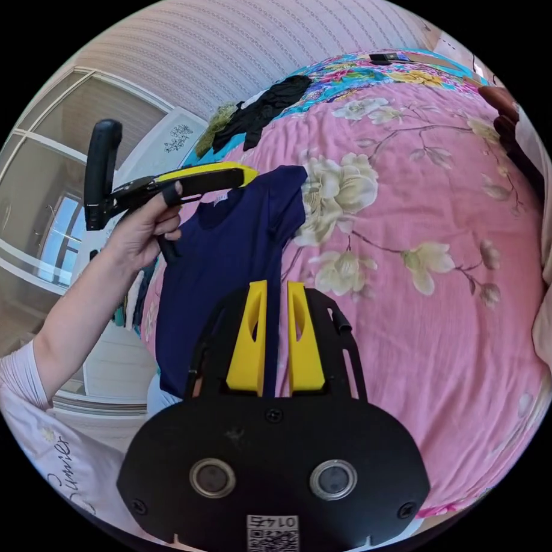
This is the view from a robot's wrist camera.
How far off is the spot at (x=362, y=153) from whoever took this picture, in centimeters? 23.2 cm
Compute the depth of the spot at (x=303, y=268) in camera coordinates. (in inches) 9.4 in
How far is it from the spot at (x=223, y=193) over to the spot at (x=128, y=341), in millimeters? 1573 mm
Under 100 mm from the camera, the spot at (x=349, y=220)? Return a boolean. False
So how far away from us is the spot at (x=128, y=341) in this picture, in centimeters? 110.1 cm
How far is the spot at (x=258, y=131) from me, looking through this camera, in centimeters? 50.8 cm
